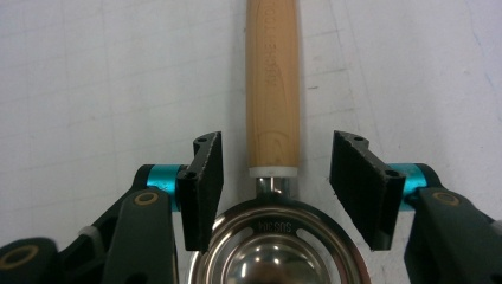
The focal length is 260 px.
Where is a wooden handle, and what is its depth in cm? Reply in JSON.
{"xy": [272, 83], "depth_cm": 10.5}
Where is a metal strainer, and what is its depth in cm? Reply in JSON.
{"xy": [278, 249], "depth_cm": 8.9}
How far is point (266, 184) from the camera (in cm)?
10.6
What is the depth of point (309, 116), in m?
0.118
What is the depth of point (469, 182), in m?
0.107
